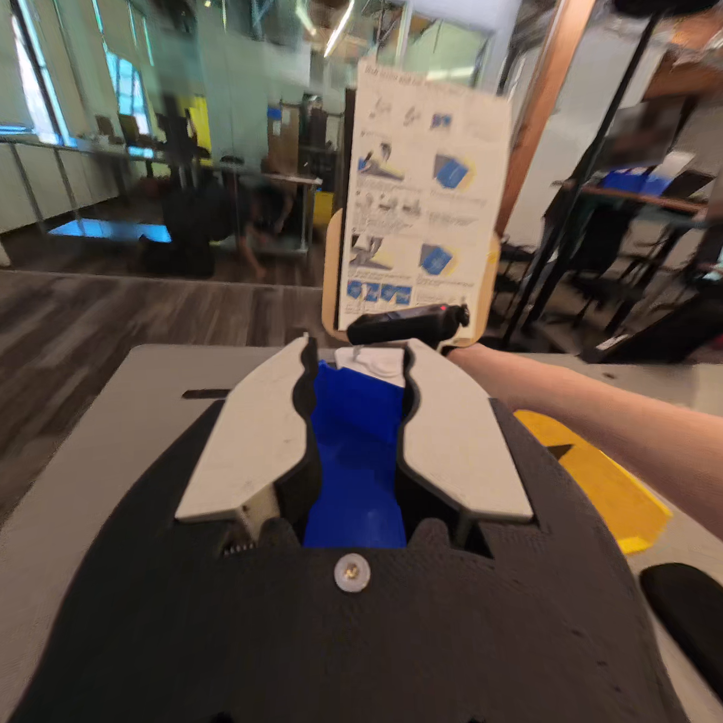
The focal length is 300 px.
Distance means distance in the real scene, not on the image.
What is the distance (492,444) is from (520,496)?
14mm

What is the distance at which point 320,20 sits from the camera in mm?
3621

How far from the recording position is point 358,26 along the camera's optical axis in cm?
346.3

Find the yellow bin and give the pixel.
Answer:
(586, 481)

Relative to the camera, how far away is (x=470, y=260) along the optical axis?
588 millimetres

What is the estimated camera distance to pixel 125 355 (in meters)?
1.742

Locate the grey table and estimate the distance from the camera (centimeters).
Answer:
[117,430], 47.7 centimeters

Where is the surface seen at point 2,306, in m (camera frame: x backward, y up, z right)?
(-1.973, 0.359, -2.336)

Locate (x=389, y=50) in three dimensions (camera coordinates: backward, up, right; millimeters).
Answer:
(-3324, 3410, 303)

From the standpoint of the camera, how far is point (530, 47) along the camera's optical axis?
3.430m

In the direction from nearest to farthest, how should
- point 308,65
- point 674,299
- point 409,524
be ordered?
point 409,524, point 308,65, point 674,299

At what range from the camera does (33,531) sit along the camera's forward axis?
349mm

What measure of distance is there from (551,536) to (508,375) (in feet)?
0.737

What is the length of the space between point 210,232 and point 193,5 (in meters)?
2.632

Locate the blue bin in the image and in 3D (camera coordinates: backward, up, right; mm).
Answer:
(352, 450), at (-426, -125, -13)

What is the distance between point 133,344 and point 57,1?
14.087 feet

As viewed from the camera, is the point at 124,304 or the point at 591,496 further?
the point at 124,304

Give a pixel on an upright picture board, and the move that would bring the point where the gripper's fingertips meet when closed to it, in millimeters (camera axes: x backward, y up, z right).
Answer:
(422,196), offset (-393, 284, 109)

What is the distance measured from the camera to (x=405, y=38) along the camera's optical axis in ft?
9.997

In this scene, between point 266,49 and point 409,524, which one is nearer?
point 409,524

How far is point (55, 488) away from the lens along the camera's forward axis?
391mm
